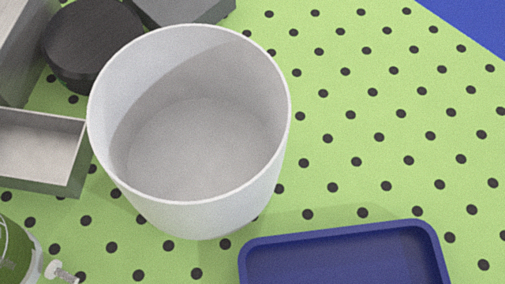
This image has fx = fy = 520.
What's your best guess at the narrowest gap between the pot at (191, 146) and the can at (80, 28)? 1.3 in
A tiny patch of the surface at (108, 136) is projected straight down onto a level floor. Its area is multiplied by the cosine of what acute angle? 89 degrees
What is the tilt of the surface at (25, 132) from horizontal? 0 degrees
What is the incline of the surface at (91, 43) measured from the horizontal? 0 degrees
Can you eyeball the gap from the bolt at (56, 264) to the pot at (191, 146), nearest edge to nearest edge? 2.5 in
